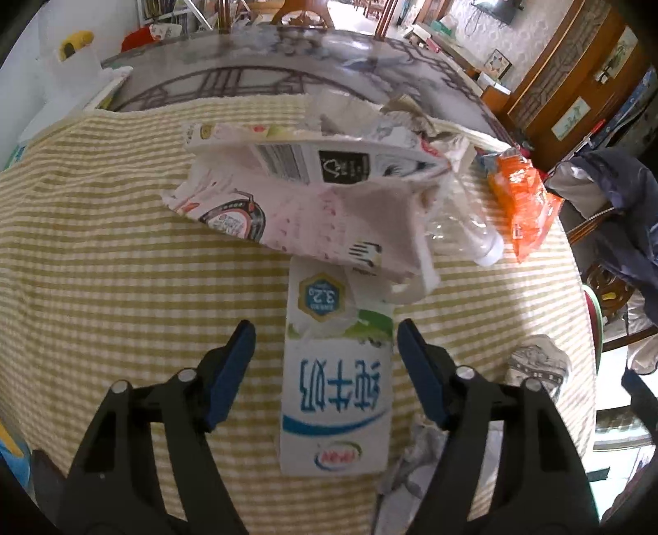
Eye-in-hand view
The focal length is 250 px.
The orange wrapper located at (x=522, y=202) — depth, in cm? Number only. 18.5
Please report the distance between the lens and the surface at (x=249, y=336). Give it in cm. Number only. 10.3
Taking depth into account, what's the distance between the surface at (x=121, y=343) and the white milk carton located at (x=335, y=391), in cm? Number only. 13.7
How much farther from the viewer is the surface at (x=522, y=126) than the surface at (x=449, y=330), in cm? Number only. 141.8
